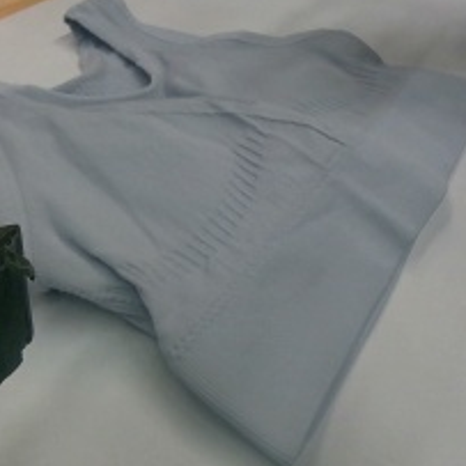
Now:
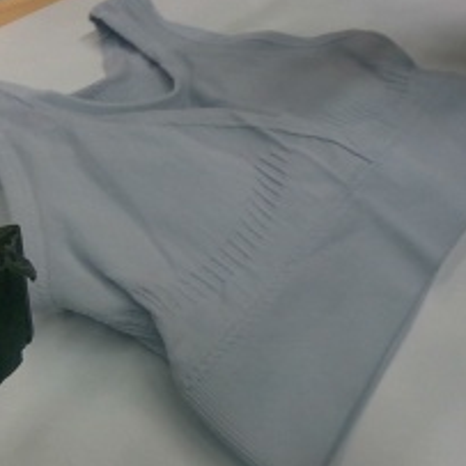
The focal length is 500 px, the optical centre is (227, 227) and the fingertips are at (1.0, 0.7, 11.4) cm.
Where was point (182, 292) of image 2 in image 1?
[167, 268]
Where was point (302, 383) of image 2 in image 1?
[287, 351]
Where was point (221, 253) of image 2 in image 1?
[203, 231]
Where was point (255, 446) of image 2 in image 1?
[244, 409]
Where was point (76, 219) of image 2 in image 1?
[59, 201]
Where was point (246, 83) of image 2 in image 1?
[221, 78]
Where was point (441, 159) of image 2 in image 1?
[412, 144]
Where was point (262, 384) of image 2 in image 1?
[248, 352]
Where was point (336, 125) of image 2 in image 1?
[310, 112]
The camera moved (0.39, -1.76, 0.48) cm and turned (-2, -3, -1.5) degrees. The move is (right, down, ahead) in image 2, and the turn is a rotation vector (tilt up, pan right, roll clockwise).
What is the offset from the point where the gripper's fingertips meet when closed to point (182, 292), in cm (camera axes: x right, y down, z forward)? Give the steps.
Match in image 1: (167, 268)
Lens distortion: small
Corrected for the turn = (167, 268) rotated by (2, 3, 1.5) degrees = (193, 249)
Shift in y = 249 − 292 = -43 px
Pixels from centre = 249 − 227 = 22 px
Depth = (focal length × move down − pixels from centre × move ahead) ÷ shift = (500 × (-1.76) − 22 × 0.48) ÷ (-43) = (-880 − 10.56) ÷ (-43) = -890.56 ÷ (-43) = 20.7 cm
Right of the camera = (x − centre x) × depth ÷ focal length = (182 − 227) × 20.7 ÷ 500 = -1.9 cm
Down from the camera = (y − centre y) × depth ÷ focal length = (292 − 227) × 20.7 ÷ 500 = 2.7 cm
Offset = (right, down, depth) − fingertips = (-1.9, 2.7, 20.7) − (1.0, 0.7, 11.4) = (-2.9, 2.0, 9.3) cm
Between the fingers? no
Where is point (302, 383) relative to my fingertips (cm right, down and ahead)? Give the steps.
Match in image 1: (287, 351)
Lens distortion: small
Corrected for the turn = (287, 351) rotated by (2, 3, 1.5) degrees = (310, 335)
Shift in y = 335 − 383 = -48 px
Pixels from centre = 335 − 227 = 108 px
Depth = (focal length × move down − pixels from centre × move ahead) ÷ shift = (500 × (-1.76) − 108 × 0.48) ÷ (-48) = (-880 − 51.84) ÷ (-48) = -931.84 ÷ (-48) = 19.4 cm
Right of the camera = (x − centre x) × depth ÷ focal length = (302 − 227) × 19.4 ÷ 500 = 2.9 cm
Down from the camera = (y − centre y) × depth ÷ focal length = (383 − 227) × 19.4 ÷ 500 = 6.1 cm
Offset = (right, down, depth) − fingertips = (2.9, 6.1, 19.4) − (1.0, 0.7, 11.4) = (1.9, 5.4, 8.0) cm
Between the fingers? no
